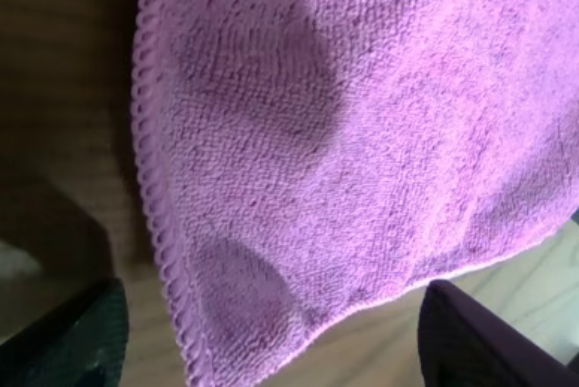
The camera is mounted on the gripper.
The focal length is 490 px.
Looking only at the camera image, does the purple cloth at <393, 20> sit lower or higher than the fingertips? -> higher
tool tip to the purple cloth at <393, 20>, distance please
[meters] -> 0.079 m
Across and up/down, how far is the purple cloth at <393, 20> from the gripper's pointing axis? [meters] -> 0.034 m right and 0.042 m up
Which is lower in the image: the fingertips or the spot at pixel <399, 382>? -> the spot at pixel <399, 382>
